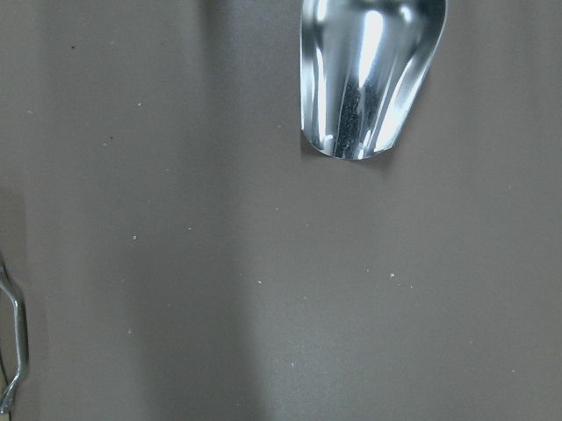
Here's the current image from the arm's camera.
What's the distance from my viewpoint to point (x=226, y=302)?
31.5 centimeters
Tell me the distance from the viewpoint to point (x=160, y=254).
31.5 centimeters
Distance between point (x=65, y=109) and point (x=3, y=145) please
5.7 centimeters
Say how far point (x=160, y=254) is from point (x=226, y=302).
6.3 centimeters
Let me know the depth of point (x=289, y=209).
31.3 centimeters
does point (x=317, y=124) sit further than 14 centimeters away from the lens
yes
